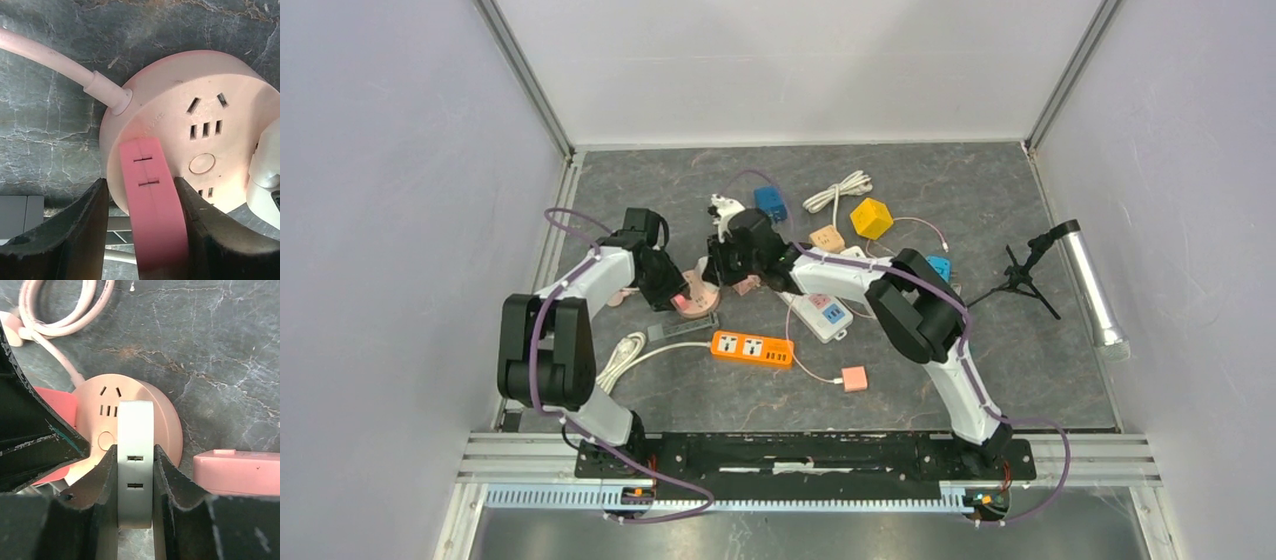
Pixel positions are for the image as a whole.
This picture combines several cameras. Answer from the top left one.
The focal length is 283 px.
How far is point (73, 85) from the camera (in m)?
0.135
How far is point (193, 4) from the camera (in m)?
0.126
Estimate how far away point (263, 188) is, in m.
0.139
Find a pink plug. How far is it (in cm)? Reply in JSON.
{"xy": [154, 216], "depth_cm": 9.5}
